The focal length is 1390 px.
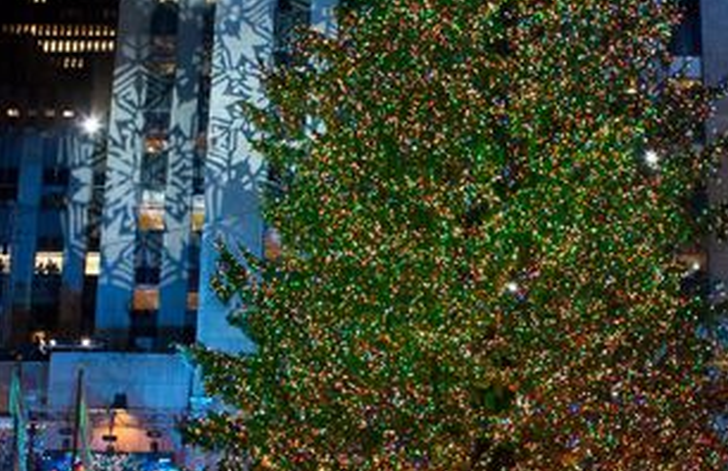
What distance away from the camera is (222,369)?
29570 millimetres

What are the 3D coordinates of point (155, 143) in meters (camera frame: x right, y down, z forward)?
(-9.79, -4.31, 67.08)

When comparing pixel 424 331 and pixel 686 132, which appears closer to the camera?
pixel 424 331

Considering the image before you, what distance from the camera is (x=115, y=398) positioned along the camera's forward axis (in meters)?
52.2

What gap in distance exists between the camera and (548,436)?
2613 cm

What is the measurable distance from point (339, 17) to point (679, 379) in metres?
11.5

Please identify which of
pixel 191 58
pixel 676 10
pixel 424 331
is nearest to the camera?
pixel 424 331

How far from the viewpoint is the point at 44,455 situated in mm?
51859

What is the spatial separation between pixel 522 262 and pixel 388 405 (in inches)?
150

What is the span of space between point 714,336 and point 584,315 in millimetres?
7336

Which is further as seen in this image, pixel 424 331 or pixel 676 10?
pixel 676 10

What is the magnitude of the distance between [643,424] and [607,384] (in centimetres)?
107

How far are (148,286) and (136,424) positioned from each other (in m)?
14.4

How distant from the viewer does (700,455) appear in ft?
88.7

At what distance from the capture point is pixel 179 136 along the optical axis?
2468 inches

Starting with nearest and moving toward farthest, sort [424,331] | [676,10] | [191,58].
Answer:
[424,331] → [676,10] → [191,58]

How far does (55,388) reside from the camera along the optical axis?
54.3 m

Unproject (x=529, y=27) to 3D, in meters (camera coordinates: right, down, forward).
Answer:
(3.51, -4.40, 29.32)

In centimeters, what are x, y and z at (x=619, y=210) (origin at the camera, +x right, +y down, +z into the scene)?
(507, -50, 2717)

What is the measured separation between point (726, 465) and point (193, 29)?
139ft

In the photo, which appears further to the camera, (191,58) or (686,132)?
(191,58)

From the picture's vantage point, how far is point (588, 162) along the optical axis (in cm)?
2702

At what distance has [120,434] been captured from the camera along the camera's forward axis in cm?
5212
